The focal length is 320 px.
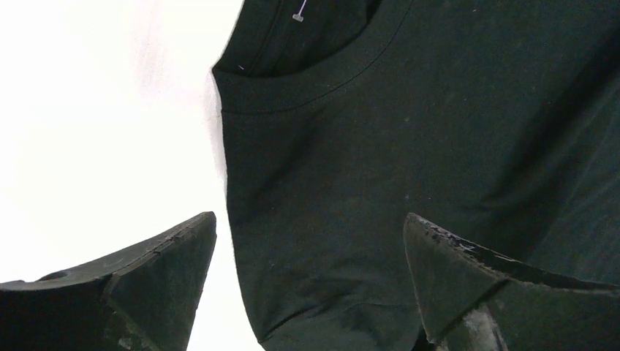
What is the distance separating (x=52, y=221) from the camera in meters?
0.163

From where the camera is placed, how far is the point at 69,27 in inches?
5.48

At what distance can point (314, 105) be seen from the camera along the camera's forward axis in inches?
7.23

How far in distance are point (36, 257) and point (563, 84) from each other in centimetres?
36.8

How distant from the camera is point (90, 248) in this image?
0.571ft

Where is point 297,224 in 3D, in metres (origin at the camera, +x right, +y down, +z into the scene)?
(-0.009, 0.030, 0.208)

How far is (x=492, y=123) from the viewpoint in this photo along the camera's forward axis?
0.757 ft

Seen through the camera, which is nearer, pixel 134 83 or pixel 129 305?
pixel 129 305

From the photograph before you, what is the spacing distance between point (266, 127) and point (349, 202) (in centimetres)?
7.7

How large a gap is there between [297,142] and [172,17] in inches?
3.55

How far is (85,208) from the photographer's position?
0.167 m

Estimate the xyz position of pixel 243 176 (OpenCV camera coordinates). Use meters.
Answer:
(-0.040, -0.001, 0.186)

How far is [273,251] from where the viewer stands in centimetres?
20.9

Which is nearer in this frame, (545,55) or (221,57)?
(221,57)

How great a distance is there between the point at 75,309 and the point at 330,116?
0.504ft

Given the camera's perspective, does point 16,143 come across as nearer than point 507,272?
No

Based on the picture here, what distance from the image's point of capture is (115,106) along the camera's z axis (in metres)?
0.155
